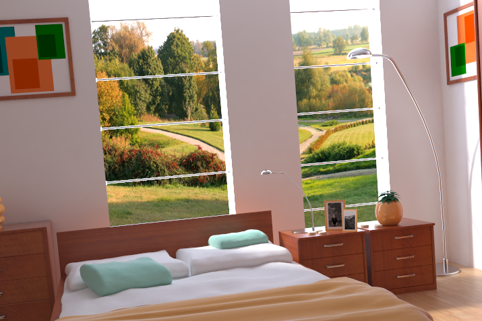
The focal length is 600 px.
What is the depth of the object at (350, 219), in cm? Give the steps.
Edges: (350, 209), (350, 231)
Actual size ~ 13.6 cm
Size in the image = 231 - 209 = 22 px
Depth = focal length * actual size / size in the image = 600 * 13.6 / 22 = 370.9 cm
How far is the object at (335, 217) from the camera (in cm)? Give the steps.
Edges: (334, 200), (335, 230)
Actual size ~ 19.0 cm
Size in the image = sqrt((335 - 334)**2 + (230 - 200)**2) = 30 px
Depth = focal length * actual size / size in the image = 600 * 19.0 / 30 = 380.0 cm
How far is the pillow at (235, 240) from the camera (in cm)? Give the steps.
Edges: (208, 244), (266, 235)
Actual size ~ 37.0 cm
Size in the image = sqrt((266 - 208)**2 + (244 - 235)**2) = 59 px
Depth = focal length * actual size / size in the image = 600 * 37.0 / 59 = 376.3 cm
